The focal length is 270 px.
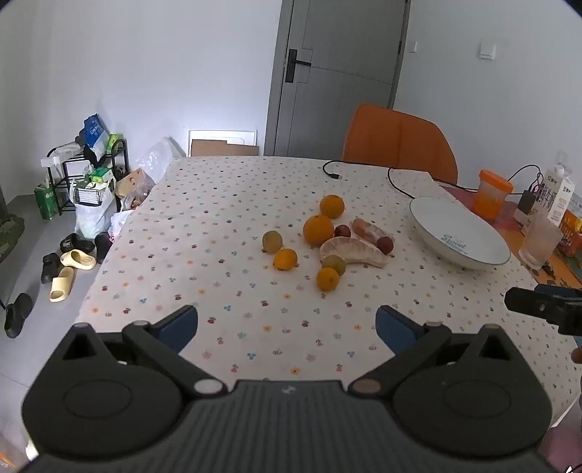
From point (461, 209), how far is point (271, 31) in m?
1.601

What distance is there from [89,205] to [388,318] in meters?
1.778

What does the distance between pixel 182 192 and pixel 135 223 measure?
118mm

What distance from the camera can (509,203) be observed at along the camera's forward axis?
2.357 feet

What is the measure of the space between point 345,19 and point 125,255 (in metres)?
1.886

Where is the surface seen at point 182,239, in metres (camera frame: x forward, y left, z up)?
(0.334, 0.138, 0.004)

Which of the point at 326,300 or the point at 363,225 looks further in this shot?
the point at 363,225

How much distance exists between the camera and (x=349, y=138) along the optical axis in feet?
2.582

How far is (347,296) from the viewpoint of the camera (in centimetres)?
29.0

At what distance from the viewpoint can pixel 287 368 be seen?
21.1 centimetres

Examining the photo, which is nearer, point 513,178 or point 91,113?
point 513,178

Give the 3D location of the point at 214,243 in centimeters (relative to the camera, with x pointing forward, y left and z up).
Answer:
(33.8, 9.5, -0.1)

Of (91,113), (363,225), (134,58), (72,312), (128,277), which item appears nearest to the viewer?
(128,277)

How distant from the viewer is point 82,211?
133.6 cm

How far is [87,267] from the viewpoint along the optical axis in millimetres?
1243

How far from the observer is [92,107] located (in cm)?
135.8

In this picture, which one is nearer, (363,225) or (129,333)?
(129,333)

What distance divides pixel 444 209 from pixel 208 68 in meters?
1.633

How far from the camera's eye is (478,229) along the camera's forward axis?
1.424ft

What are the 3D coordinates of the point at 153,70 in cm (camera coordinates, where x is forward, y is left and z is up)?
(133.6, 88.0, 112.7)

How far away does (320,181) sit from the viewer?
1.793 feet

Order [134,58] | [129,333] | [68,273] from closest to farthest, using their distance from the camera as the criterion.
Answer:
1. [129,333]
2. [68,273]
3. [134,58]

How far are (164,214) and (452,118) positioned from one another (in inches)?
57.17
